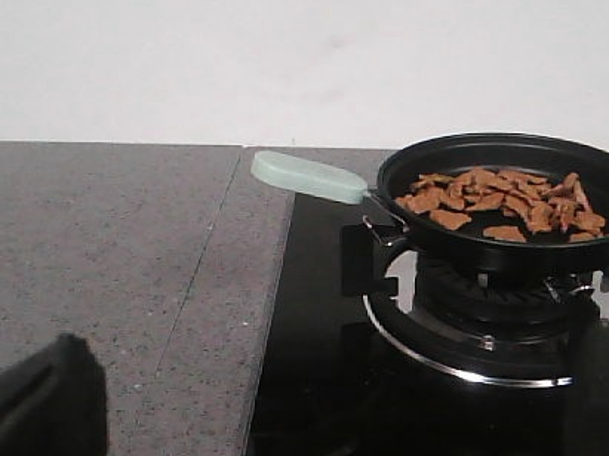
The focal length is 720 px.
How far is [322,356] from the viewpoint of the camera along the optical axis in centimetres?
42.4

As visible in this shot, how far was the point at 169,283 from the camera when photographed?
0.504 metres

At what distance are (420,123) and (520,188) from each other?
0.892ft

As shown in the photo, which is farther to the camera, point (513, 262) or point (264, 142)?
point (264, 142)

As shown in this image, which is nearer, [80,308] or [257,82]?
[80,308]

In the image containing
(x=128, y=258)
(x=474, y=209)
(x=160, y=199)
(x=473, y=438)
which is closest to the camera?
(x=473, y=438)

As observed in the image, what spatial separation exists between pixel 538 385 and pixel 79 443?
0.339 m

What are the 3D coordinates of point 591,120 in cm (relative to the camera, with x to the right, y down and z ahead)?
(27.6, -10.3, 68.4)

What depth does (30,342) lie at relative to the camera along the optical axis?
448mm

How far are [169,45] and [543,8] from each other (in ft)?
1.109

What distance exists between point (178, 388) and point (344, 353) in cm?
9.6

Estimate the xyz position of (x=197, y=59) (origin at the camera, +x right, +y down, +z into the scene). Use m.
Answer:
(-0.098, -0.155, 0.684)

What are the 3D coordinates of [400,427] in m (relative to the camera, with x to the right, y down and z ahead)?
(0.050, 0.102, 0.370)

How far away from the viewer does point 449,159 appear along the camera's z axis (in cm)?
49.7

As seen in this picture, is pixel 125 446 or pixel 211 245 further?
pixel 211 245

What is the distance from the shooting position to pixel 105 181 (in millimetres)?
649

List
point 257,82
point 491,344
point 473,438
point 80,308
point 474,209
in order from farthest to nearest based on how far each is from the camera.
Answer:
point 257,82 → point 80,308 → point 474,209 → point 491,344 → point 473,438

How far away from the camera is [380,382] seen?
402 millimetres

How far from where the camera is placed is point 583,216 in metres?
0.421

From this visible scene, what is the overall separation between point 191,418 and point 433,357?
13.6 cm

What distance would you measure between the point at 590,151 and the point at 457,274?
133mm

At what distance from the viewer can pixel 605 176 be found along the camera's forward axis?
1.506 ft

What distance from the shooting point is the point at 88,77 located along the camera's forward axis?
699 millimetres
